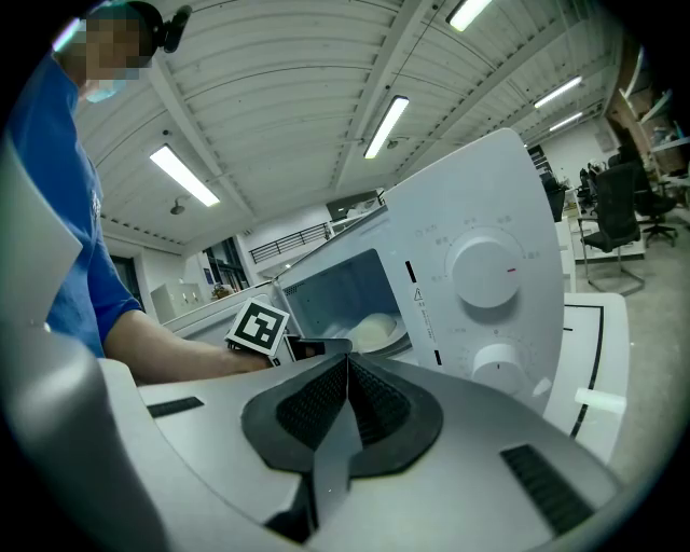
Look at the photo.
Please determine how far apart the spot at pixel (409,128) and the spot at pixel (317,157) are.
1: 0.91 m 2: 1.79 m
2

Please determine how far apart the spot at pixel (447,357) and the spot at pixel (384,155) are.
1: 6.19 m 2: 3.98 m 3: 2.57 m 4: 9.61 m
2

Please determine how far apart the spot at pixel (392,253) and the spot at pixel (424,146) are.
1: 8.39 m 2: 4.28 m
2

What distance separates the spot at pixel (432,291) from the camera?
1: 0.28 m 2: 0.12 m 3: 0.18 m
2

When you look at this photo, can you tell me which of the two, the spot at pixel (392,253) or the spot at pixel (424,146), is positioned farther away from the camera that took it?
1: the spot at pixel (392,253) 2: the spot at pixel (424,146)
2

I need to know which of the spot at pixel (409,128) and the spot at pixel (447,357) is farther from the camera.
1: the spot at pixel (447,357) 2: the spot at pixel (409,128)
2

